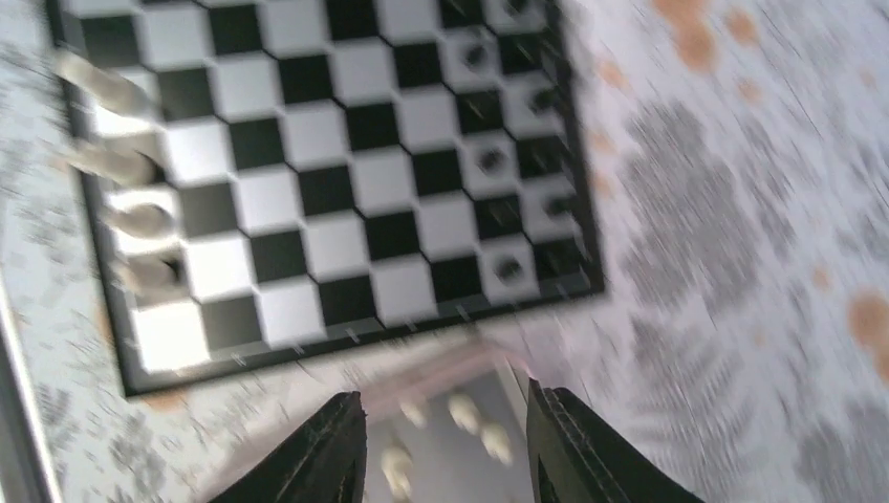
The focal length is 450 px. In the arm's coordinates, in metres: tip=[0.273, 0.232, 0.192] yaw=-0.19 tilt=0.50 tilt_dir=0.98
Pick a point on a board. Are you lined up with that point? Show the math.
Board: at (356, 131)
Going straight down, the gripper lands at: (400, 319)
Error right in the image ≈ -0.024 m
Error up in the image ≈ 0.107 m
Image right, in the arm's axes = (cos(yaw), sin(yaw)) = (cos(-0.19), sin(-0.19)) = (0.982, -0.189)
Image up, in the arm's axes = (-sin(yaw), cos(yaw)) = (0.189, 0.982)
Move = error right × image right + error up × image up = -0.024 × (0.982, -0.189) + 0.107 × (0.189, 0.982) = (-0.003, 0.110) m
Goal = tip + move = (0.273, 0.232) + (-0.003, 0.110) = (0.270, 0.342) m
Distance to move = √((-0.003)² + 0.110²) = 0.110 m
Lined up (within 0.02 m)? 0.110 ≥ 0.02, so no
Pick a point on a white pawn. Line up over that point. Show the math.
White pawn: at (118, 94)
Going straight down, the gripper lands at: (400, 319)
Error right in the image ≈ -0.142 m
Error up in the image ≈ 0.120 m
Image right, in the arm's axes = (cos(yaw), sin(yaw)) = (cos(-0.19), sin(-0.19)) = (0.982, -0.189)
Image up, in the arm's axes = (-sin(yaw), cos(yaw)) = (0.189, 0.982)
Move = error right × image right + error up × image up = -0.142 × (0.982, -0.189) + 0.120 × (0.189, 0.982) = (-0.117, 0.145) m
Goal = tip + move = (0.273, 0.232) + (-0.117, 0.145) = (0.156, 0.377) m
Distance to move = √((-0.117)² + 0.145²) = 0.186 m
Lined up before the move (within 0.02 m)? 0.186 ≥ 0.02, so no
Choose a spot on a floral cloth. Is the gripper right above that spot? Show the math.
Floral cloth: at (723, 356)
Going straight down, the gripper lands at: (400, 319)
Error right in the image ≈ 0.226 m
Error up in the image ≈ -0.036 m
Image right, in the arm's axes = (cos(yaw), sin(yaw)) = (cos(-0.19), sin(-0.19)) = (0.982, -0.189)
Image up, in the arm's axes = (-sin(yaw), cos(yaw)) = (0.189, 0.982)
Move = error right × image right + error up × image up = 0.226 × (0.982, -0.189) + (-0.036) × (0.189, 0.982) = (0.215, -0.078) m
Goal = tip + move = (0.273, 0.232) + (0.215, -0.078) = (0.488, 0.154) m
Distance to move = √(0.215² + (-0.078)²) = 0.229 m
Lined up (within 0.02 m)? 0.229 ≥ 0.02, so no
